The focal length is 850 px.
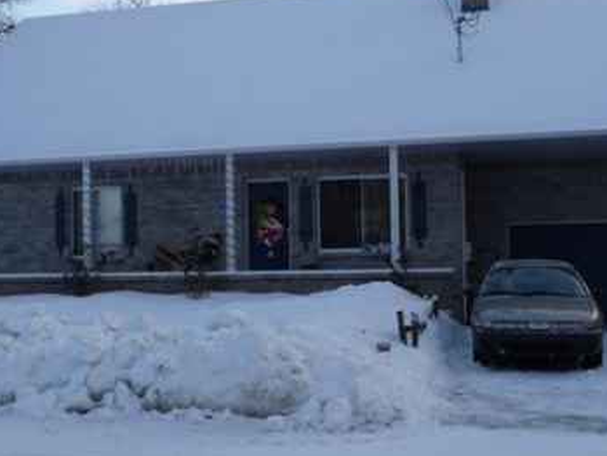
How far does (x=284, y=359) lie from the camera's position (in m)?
8.88

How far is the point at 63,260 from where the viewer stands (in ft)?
62.6

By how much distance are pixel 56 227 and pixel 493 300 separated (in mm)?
10783

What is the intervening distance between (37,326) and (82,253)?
338 inches

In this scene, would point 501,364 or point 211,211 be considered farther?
point 211,211

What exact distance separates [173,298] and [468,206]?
285 inches

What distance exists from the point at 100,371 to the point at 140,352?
19.3 inches

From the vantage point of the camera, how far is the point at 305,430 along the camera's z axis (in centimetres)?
819

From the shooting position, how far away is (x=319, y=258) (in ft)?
59.2

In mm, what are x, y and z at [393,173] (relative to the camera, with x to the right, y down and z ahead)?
(1719, -1038, 16147)

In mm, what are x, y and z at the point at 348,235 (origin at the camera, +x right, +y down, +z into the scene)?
(962, 169, 18039)

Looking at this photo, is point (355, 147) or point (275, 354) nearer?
point (275, 354)

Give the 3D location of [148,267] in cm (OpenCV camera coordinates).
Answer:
(-339, 86, 1865)

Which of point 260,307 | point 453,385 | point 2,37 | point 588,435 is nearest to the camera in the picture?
point 588,435

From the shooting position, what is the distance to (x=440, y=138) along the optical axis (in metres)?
15.8

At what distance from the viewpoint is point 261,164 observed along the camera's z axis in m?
18.3

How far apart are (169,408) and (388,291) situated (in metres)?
6.23

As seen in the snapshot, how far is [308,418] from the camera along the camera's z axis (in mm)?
8315

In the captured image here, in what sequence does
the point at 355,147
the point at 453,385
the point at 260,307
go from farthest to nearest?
the point at 355,147 → the point at 260,307 → the point at 453,385

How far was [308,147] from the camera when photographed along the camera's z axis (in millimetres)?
16346

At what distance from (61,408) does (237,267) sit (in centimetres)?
934

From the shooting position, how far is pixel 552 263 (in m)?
13.4

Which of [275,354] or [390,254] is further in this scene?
[390,254]
